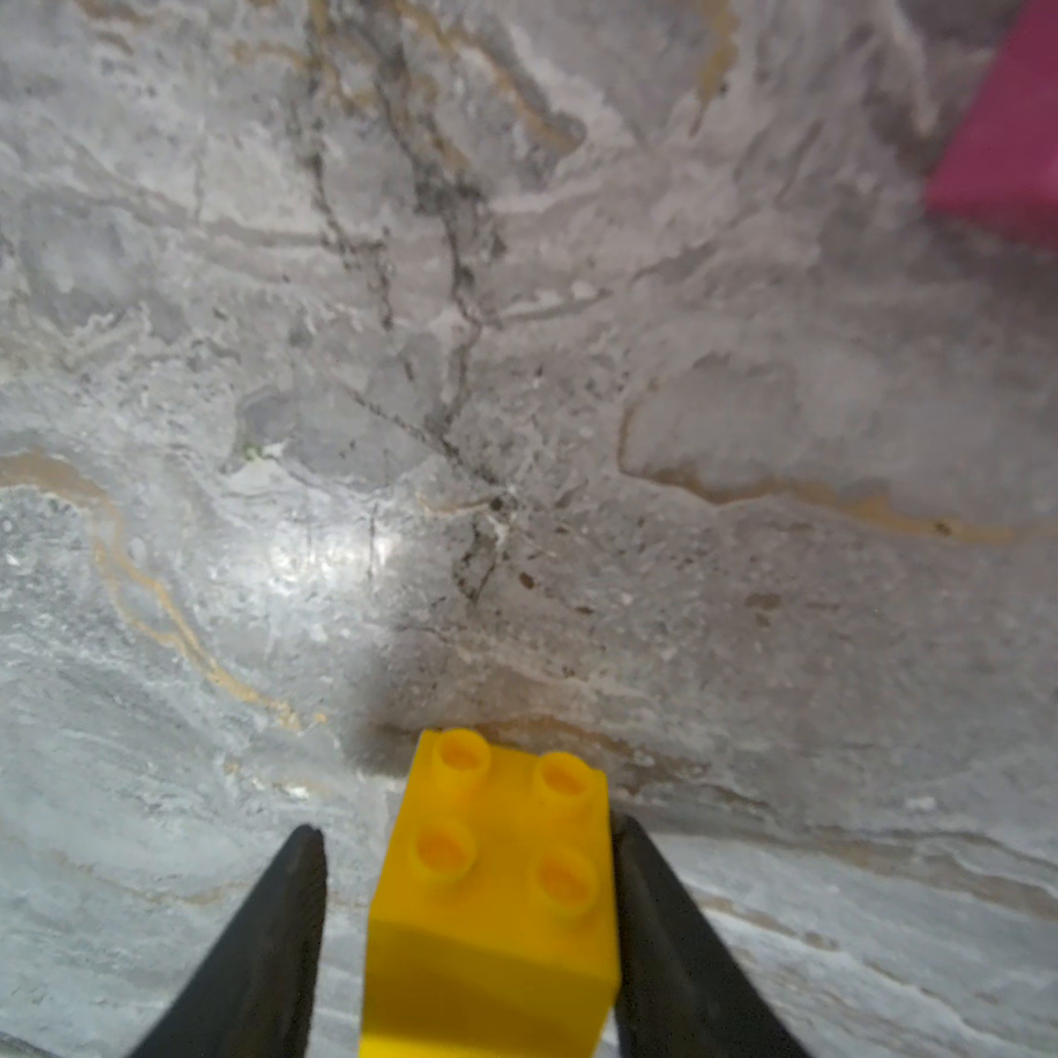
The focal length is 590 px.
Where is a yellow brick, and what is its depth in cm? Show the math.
Position in the image: (492, 931)
Edge pixels: (376, 891), (614, 907)
Size in the image = sqrt((614 - 376)^2 + (907 - 891)^2) = 239 px
Physical size ≈ 3.0 cm
Distance = focal length * physical size / size in the image = 590 * 3.0 / 239 = 7.4 cm
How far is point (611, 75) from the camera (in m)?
0.063
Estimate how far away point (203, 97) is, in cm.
7.1
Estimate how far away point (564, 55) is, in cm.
6.3
